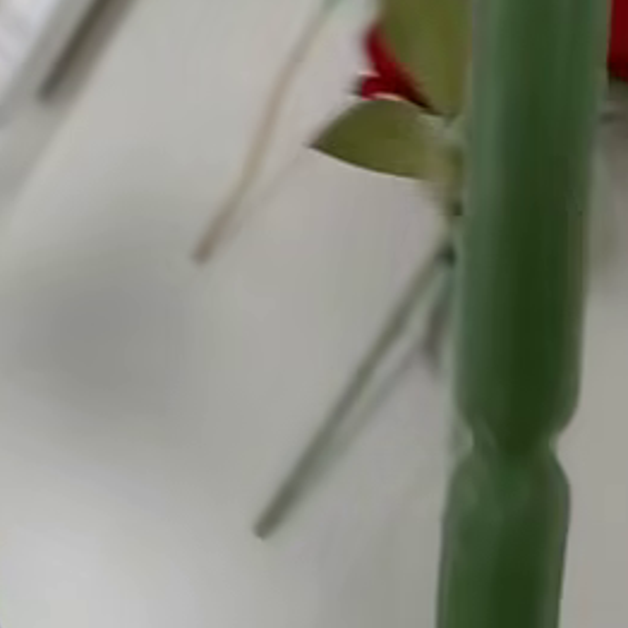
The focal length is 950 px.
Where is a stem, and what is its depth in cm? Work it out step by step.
Position in the image: (303, 473)
Opposite edges: (261, 537), (449, 245)
Size in pixels = sqrt((449 - 261)^2 + (537 - 245)^2) = 347 px
True size: about 15.5 cm
Distance from the camera = focal length * true size / size in pixels = 950 * 15.5 / 347 = 42.4 cm
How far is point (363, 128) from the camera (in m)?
0.358
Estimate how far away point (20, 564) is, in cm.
52.2
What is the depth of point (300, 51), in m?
0.526
